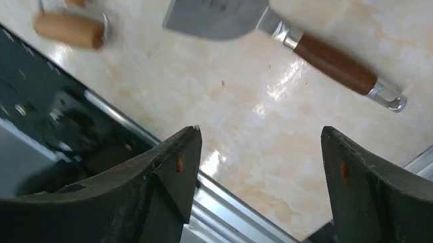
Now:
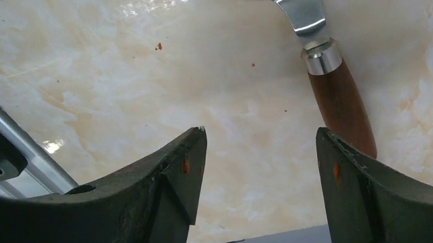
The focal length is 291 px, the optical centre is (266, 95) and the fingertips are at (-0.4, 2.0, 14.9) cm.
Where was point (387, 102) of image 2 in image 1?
[363, 41]
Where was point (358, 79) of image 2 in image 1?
[333, 38]
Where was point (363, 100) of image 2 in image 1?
[343, 49]
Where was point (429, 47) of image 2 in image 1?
out of view
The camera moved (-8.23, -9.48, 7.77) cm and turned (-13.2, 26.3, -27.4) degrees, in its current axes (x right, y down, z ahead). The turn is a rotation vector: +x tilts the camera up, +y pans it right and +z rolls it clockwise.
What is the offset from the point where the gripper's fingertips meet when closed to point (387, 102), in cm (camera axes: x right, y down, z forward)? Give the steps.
Same point in image 1: (363, 41)
Lens distortion: small
Without the rotation = (363, 41) rotated by (13.2, -26.3, 27.4) degrees = (262, -5)
Parallax in x = 262 - 387 = -125 px
Pixels from centre = 262 - 266 = -4 px
Depth = (focal length × move right - pixels from centre × move ahead) / parallax = (291 × (-8.23) - (-4) × 7.77) / (-125) = (-2394.93 - (-31.08)) / (-125) = -2363.85 / (-125) = 18.9 cm
Right of the camera = (x - centre x) × depth / focal length = (387 - 266) × 18.9 / 291 = 7.9 cm
Down from the camera = (y - centre y) × depth / focal length = (102 - 95) × 18.9 / 291 = 0.5 cm
From the fingertips = (right, down, depth) - fingertips = (7.9, 0.5, 18.9) - (-0.4, 2.0, 14.9) = (8.3, -1.5, 4.0) cm
Is that point where the fingertips would close? no
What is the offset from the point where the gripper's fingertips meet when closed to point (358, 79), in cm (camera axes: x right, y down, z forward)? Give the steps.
Same point in image 1: (333, 38)
Lens distortion: small
Without the rotation = (333, 38) rotated by (13.2, -26.3, 27.4) degrees = (238, -25)
Parallax in x = 238 - 358 = -120 px
Pixels from centre = 238 - 266 = -28 px
Depth = (focal length × move right - pixels from centre × move ahead) / parallax = (291 × (-8.23) - (-28) × 7.77) / (-120) = (-2394.93 - (-217.56)) / (-120) = -2177.37 / (-120) = 18.1 cm
Right of the camera = (x - centre x) × depth / focal length = (358 - 266) × 18.1 / 291 = 5.7 cm
Down from the camera = (y - centre y) × depth / focal length = (79 - 95) × 18.1 / 291 = -1.0 cm
From the fingertips = (right, down, depth) - fingertips = (5.7, -1.0, 18.1) - (-0.4, 2.0, 14.9) = (6.1, -3.0, 3.2) cm
Is that point where the fingertips would close? no
